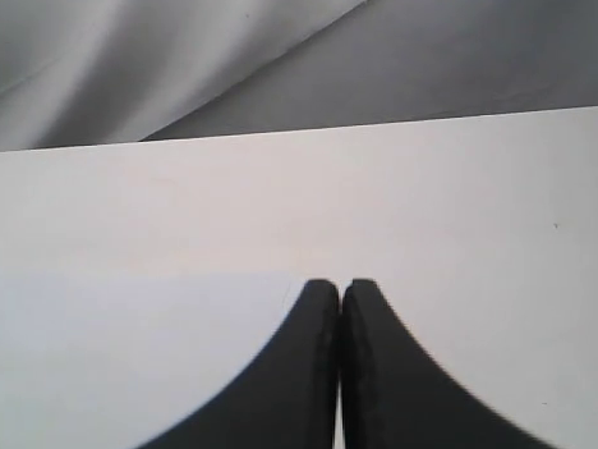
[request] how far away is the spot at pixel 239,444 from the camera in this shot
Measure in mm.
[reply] 65 mm
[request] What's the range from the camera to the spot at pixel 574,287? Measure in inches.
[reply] 16.3 in
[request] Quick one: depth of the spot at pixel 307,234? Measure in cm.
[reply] 54.1 cm
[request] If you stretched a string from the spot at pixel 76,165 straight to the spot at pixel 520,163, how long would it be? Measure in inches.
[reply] 20.7 in
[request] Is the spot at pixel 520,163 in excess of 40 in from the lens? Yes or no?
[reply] no
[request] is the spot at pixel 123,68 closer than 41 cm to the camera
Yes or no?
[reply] no
